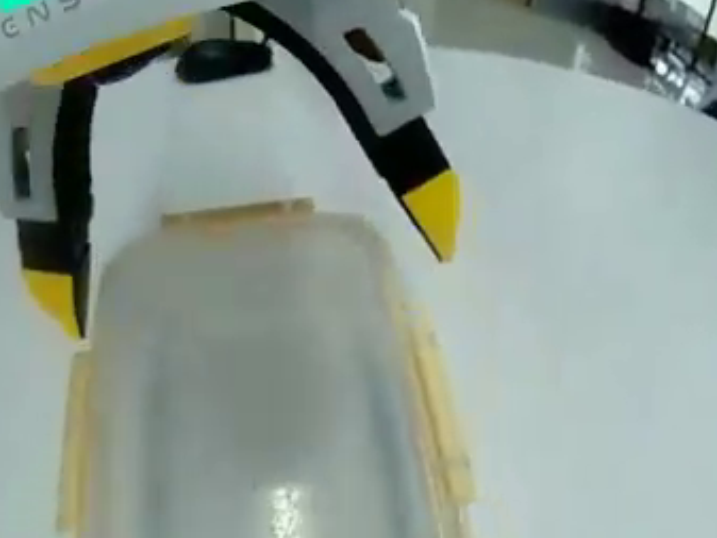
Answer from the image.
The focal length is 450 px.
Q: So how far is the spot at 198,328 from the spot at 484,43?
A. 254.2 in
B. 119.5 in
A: B. 119.5 in
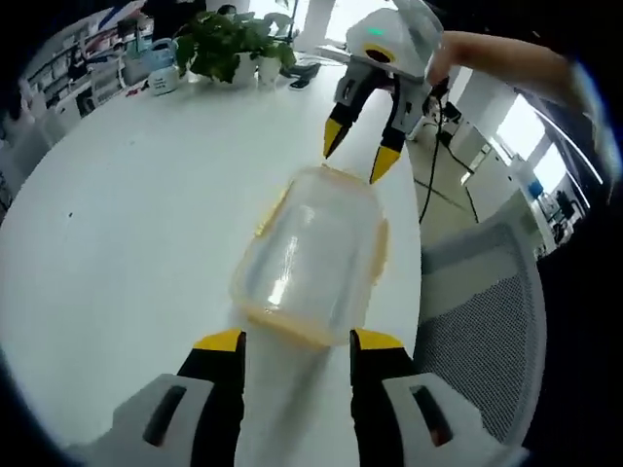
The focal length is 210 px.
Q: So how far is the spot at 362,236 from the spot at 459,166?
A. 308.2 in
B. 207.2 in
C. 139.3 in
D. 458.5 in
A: C. 139.3 in
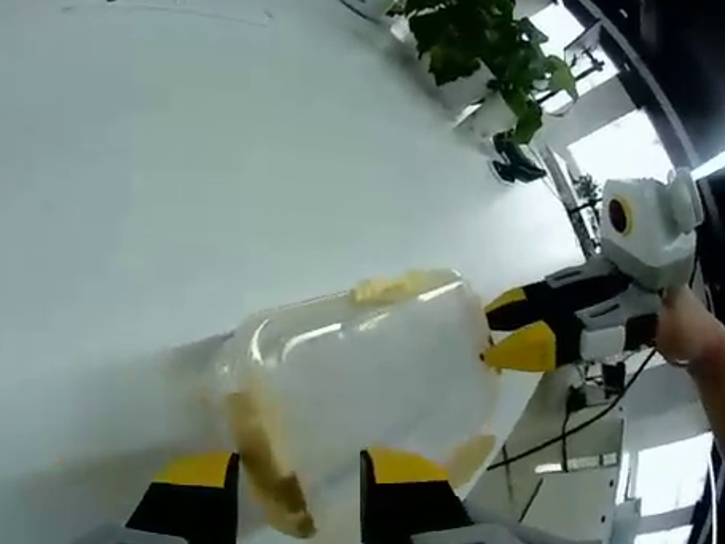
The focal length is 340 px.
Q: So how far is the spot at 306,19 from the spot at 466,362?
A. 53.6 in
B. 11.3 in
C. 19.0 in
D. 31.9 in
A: C. 19.0 in
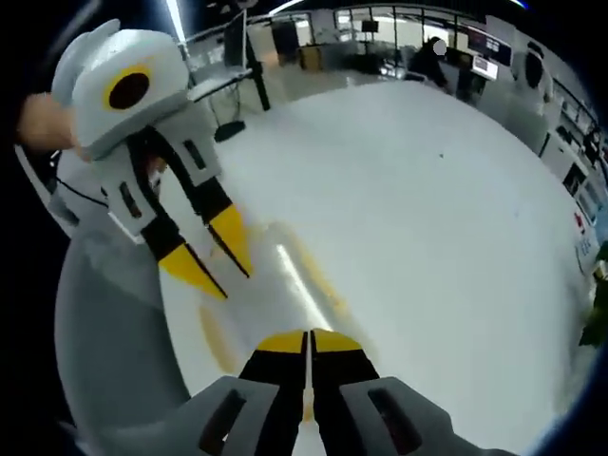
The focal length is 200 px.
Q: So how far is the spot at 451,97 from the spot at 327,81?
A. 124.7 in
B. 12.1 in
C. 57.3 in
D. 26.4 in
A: A. 124.7 in
